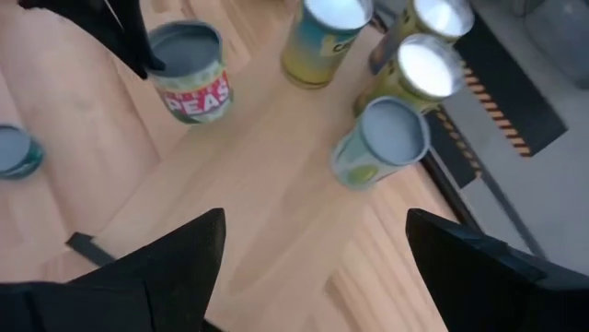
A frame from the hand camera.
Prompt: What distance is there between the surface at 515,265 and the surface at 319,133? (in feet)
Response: 1 ft

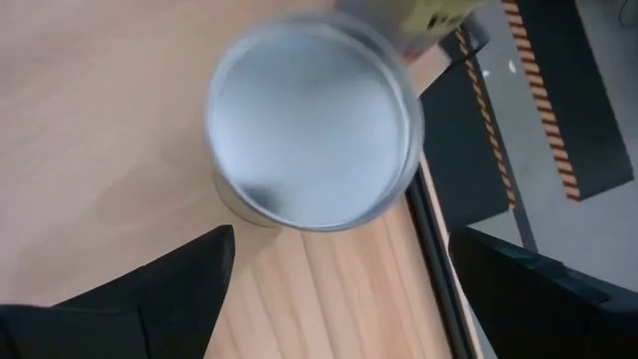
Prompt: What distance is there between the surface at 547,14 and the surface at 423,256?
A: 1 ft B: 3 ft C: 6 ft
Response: C

